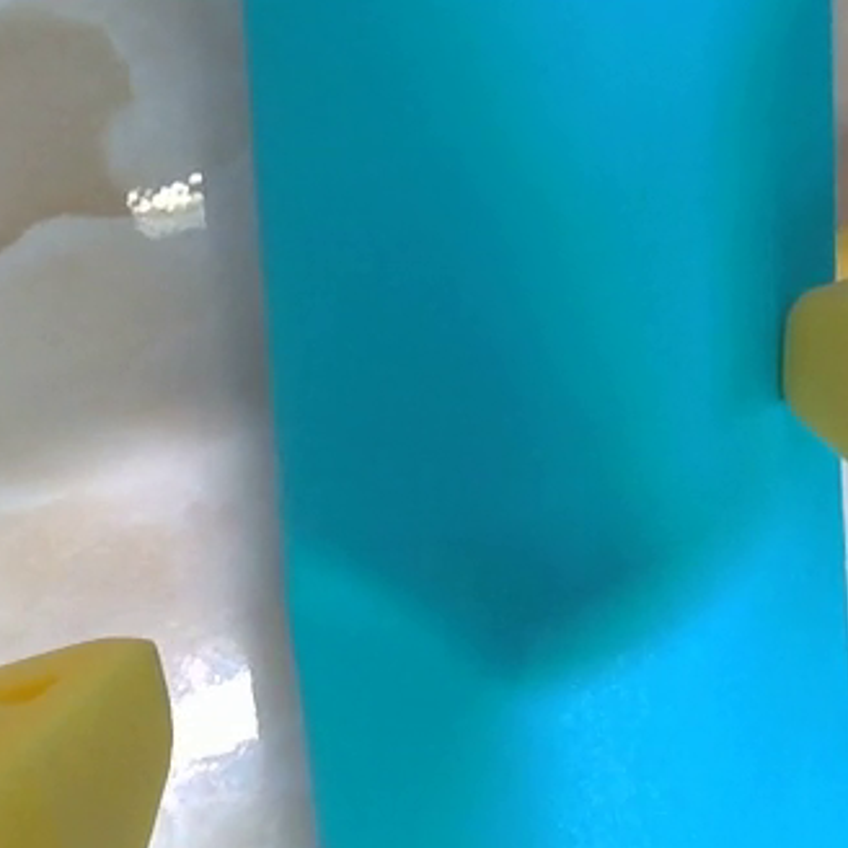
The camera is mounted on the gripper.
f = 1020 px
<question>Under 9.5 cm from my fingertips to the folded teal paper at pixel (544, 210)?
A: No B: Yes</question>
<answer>B</answer>
